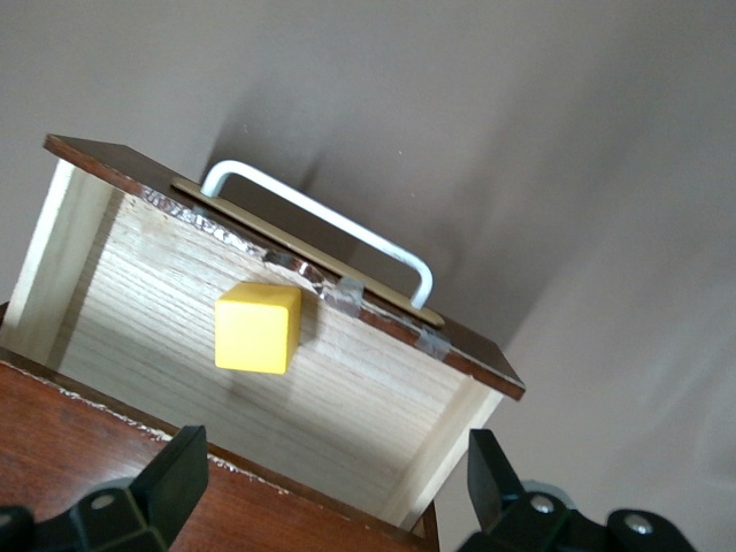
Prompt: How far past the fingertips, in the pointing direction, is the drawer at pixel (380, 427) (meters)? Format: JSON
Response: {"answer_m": 0.196}

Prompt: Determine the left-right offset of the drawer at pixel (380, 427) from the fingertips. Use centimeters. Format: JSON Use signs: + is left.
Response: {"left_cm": -2.0}

